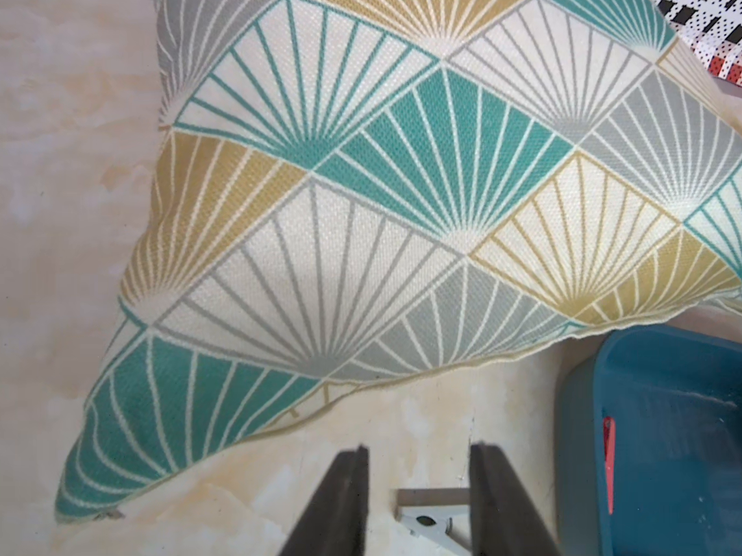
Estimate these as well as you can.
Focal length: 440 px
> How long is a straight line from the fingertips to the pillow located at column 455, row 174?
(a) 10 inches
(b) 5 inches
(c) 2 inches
b
